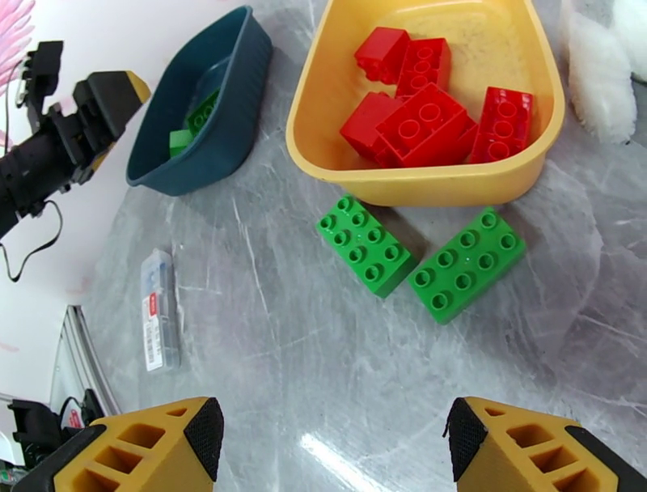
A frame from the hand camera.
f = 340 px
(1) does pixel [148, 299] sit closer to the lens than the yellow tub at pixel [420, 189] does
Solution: No.
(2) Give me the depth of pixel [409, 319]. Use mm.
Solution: From the viewpoint of this photo, pixel [409, 319] is 197 mm away.
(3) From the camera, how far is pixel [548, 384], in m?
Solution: Seen from the camera, pixel [548, 384] lies at a depth of 0.144 m.
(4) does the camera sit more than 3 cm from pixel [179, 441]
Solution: Yes.
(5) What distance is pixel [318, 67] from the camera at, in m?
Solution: Pixel [318, 67] sits 0.219 m from the camera.
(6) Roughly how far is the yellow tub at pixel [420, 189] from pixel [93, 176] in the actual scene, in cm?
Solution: As the crow flies, the yellow tub at pixel [420, 189] to pixel [93, 176] is 54.4 cm.
